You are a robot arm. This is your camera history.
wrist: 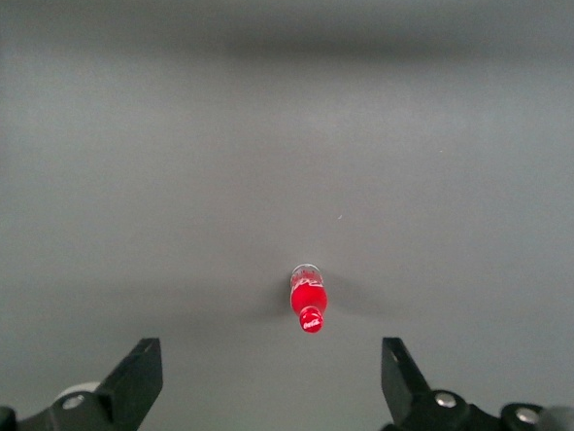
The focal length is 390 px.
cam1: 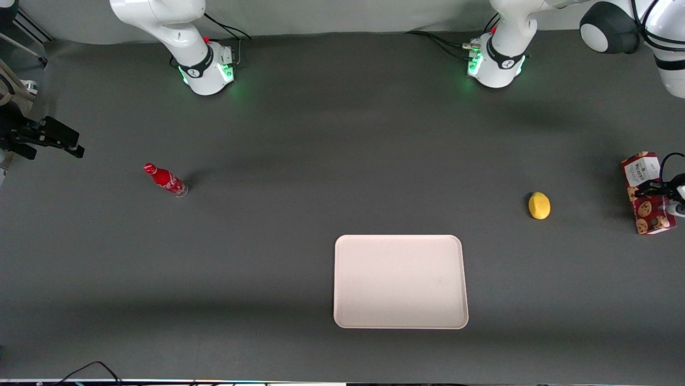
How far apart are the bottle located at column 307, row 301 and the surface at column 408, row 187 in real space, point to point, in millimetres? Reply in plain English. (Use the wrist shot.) roughly 246 millimeters
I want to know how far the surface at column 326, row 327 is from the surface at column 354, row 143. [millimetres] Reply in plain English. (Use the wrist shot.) They're about 316 millimeters apart.
